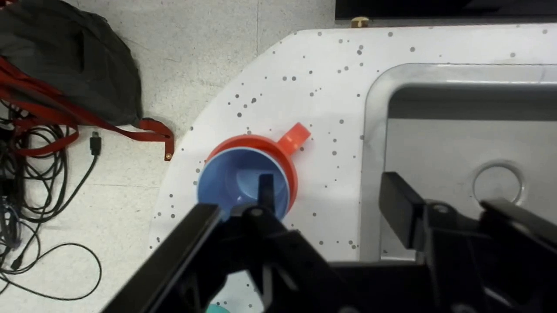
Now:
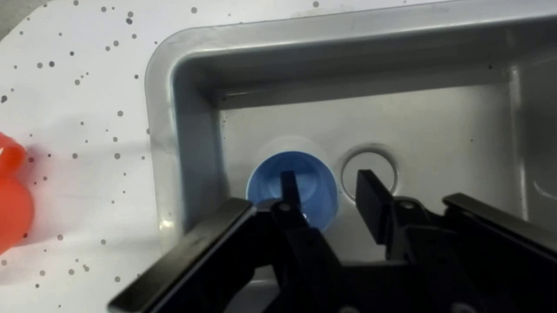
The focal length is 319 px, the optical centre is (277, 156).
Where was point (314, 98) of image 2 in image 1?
[466, 119]
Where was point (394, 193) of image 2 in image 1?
[516, 202]
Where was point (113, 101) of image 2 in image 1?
[337, 111]
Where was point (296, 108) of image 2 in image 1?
[451, 125]
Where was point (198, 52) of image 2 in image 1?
[413, 82]
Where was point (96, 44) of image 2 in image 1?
[331, 67]
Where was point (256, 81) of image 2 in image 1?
[424, 101]
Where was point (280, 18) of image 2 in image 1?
[480, 63]
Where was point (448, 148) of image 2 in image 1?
out of view
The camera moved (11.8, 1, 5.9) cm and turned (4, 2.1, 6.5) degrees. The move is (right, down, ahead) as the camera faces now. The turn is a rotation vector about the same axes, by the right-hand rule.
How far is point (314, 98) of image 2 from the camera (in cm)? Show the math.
Same point in image 1: (466, 119)
Lens distortion: small
With the camera's turn undone = (466, 119) rotated by (-4, -2.1, -6.5) degrees = (445, 122)
Parallax in x = 445 − 314 = 131 px
Pixels from centre = 445 − 277 = 168 px
Depth = (focal length × move right − pixels from centre × move ahead) ÷ parallax = (319 × 11.8 − 168 × 5.9) ÷ 131 = (3764.2 − 991.2) ÷ 131 = 2773 ÷ 131 = 21.2 cm
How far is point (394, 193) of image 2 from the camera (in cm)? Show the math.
Same point in image 1: (516, 202)
Lens distortion: small
With the camera's turn undone = (516, 202) rotated by (-4, -2.1, -6.5) degrees = (505, 197)
Parallax in x = 505 − 394 = 111 px
Pixels from centre = 505 − 277 = 228 px
Depth = (focal length × move right − pixels from centre × move ahead) ÷ parallax = (319 × 11.8 − 228 × 5.9) ÷ 111 = (3764.2 − 1345.2) ÷ 111 = 2419 ÷ 111 = 21.8 cm
